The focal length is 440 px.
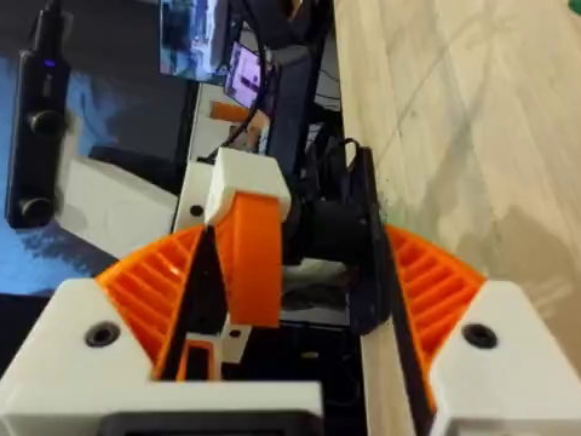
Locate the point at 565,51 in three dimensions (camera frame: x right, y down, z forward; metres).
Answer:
(0.150, -0.091, 0.243)

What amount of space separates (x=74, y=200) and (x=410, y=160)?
10.75 inches

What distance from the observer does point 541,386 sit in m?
0.086

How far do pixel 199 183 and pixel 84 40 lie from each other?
1916 millimetres

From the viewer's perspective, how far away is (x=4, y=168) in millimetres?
1683

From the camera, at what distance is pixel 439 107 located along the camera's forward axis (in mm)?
359

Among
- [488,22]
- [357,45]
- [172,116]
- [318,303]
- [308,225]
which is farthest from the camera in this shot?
[172,116]

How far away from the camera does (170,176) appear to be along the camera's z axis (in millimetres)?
316

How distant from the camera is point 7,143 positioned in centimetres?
169.2

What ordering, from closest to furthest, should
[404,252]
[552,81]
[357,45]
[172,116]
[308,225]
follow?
[404,252]
[552,81]
[308,225]
[357,45]
[172,116]

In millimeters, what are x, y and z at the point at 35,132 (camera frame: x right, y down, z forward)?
(-156, -52, 267)

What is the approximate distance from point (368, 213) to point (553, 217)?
0.683ft

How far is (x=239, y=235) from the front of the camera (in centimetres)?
17.3

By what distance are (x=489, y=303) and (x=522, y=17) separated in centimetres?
24.7

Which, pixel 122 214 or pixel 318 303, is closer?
pixel 122 214

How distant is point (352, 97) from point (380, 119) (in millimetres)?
105

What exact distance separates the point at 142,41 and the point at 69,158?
1.818 metres

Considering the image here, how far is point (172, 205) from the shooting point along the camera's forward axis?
27.2cm

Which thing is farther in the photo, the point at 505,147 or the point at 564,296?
the point at 505,147

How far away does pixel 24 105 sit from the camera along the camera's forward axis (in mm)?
260

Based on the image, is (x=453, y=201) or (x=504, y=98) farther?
(x=453, y=201)

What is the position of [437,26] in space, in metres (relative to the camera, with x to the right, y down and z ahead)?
(0.127, -0.166, 0.383)

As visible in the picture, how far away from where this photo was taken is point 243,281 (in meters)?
0.166
